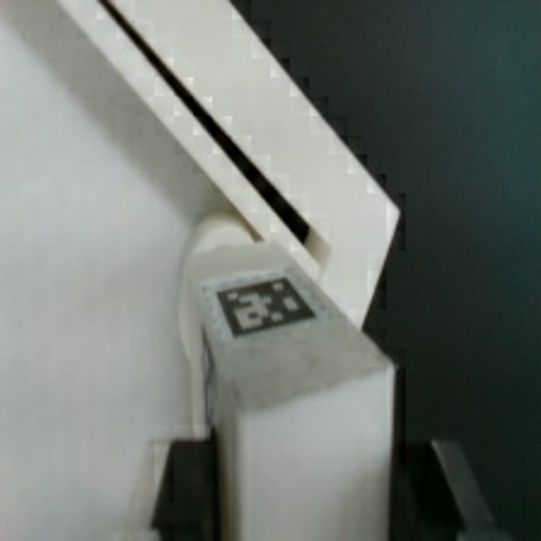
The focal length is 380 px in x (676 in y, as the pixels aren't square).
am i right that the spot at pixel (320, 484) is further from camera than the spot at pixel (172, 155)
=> nope
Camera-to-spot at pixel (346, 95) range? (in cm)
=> approx. 16.1 cm
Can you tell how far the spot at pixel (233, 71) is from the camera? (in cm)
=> approx. 12.2 cm
